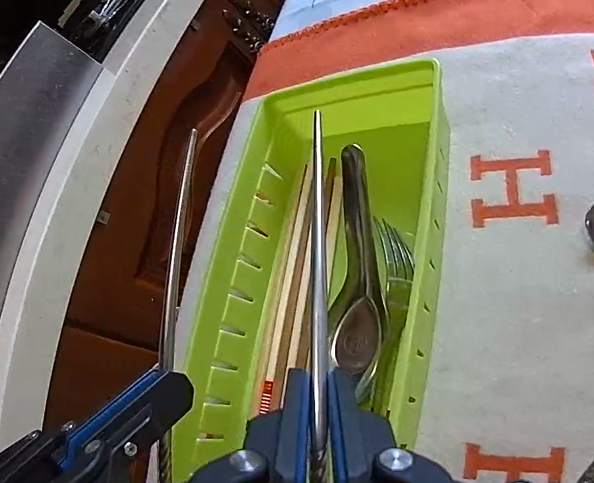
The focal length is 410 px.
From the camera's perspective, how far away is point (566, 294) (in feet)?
0.509

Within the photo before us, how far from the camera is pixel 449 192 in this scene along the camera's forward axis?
20.9 cm

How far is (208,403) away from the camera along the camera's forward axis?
0.204 metres

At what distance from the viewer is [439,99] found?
0.604 ft

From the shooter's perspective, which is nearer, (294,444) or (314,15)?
(294,444)

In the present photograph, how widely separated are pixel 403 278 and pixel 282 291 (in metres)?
0.074

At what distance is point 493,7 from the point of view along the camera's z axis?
0.244 meters

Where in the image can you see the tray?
(439, 227)

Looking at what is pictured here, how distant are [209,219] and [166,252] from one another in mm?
102

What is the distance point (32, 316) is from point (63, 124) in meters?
0.180

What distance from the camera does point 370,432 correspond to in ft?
0.288

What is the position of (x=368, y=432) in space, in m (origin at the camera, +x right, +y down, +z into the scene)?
(0.017, 0.045, 0.087)

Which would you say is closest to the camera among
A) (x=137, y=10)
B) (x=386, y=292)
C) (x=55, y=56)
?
(x=386, y=292)

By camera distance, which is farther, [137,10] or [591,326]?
[137,10]

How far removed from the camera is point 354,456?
77mm

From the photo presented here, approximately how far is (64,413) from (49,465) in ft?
0.607

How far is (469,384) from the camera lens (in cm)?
16.5

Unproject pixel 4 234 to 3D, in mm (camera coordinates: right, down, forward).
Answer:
(-245, -11, 279)
